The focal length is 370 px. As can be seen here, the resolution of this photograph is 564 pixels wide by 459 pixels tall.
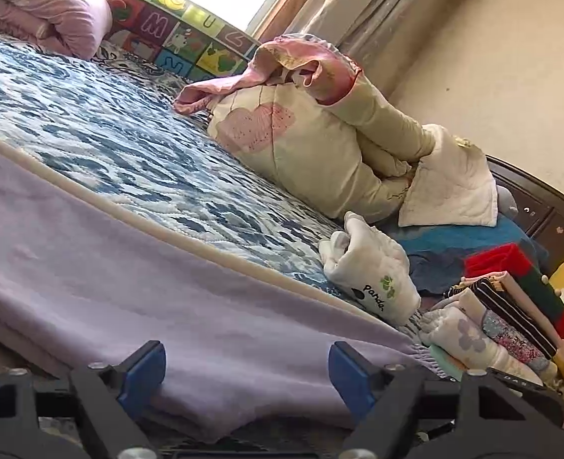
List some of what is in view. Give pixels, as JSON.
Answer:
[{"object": "bed", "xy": [126, 140]}]

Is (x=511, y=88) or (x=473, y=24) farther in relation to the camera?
(x=473, y=24)

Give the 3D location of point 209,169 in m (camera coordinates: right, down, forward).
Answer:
(-0.132, -0.112, 0.674)

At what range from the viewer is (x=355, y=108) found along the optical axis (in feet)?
2.677

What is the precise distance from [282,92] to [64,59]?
627 millimetres

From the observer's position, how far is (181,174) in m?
0.513

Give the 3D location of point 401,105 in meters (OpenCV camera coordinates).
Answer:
(0.671, -0.696, 1.932)

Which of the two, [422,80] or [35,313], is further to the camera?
[422,80]

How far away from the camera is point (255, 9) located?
167.3 centimetres

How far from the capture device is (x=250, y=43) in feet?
5.143

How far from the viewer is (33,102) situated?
1.352 feet

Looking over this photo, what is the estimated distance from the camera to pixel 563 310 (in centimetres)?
44.7

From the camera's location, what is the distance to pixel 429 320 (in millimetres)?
578

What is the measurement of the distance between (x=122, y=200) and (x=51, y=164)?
82mm

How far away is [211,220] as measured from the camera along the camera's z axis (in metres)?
0.441

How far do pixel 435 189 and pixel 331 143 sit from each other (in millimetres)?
349

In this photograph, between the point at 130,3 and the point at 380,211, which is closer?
the point at 380,211

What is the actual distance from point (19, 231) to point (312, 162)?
2.515ft
